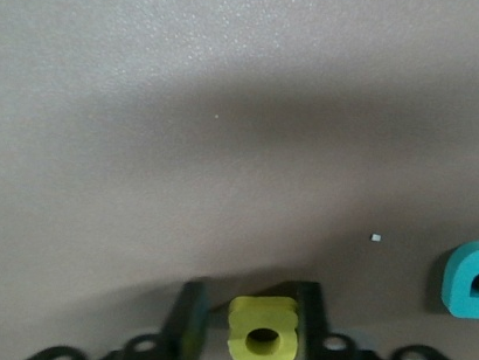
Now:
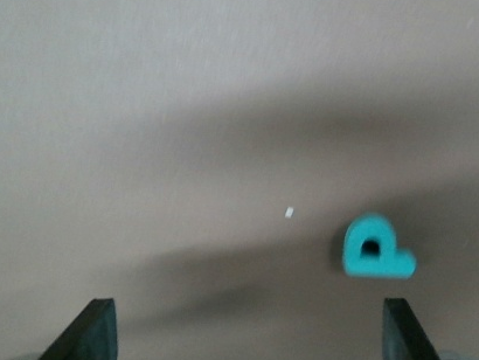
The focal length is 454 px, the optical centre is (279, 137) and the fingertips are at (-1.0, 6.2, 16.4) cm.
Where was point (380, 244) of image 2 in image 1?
out of view
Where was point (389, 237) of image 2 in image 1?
out of view
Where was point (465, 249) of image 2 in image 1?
out of view
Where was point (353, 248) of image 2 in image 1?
[460, 285]
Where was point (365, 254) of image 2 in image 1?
[474, 292]
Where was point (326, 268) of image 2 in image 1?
[423, 307]
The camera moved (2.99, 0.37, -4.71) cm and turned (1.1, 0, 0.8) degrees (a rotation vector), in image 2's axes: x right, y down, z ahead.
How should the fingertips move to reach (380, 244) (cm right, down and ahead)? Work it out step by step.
In image 1: out of view, so can't triangulate
Depth ≈ 19.9 cm
Right of the camera = (x - centre x) × depth / focal length = (380 - 279) × 19.9 / 454 = 4.4 cm
Down from the camera = (y - centre y) × depth / focal length = (244 - 137) × 19.9 / 454 = 4.7 cm
From the fingertips = (right, down, depth) - fingertips = (4.4, 4.7, 19.9) - (-1.0, 6.2, 16.4) = (5.4, -1.5, 3.5) cm
Would closing now pinch that exact spot? no
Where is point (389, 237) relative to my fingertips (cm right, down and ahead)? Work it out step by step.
In image 1: out of view, so can't triangulate
Depth ≈ 19.9 cm
Right of the camera = (x - centre x) × depth / focal length = (389 - 279) × 19.9 / 454 = 4.8 cm
Down from the camera = (y - centre y) × depth / focal length = (237 - 137) × 19.9 / 454 = 4.4 cm
From the fingertips = (right, down, depth) - fingertips = (4.8, 4.4, 19.9) - (-1.0, 6.2, 16.4) = (5.8, -1.8, 3.5) cm
Would closing now pinch that exact spot? no
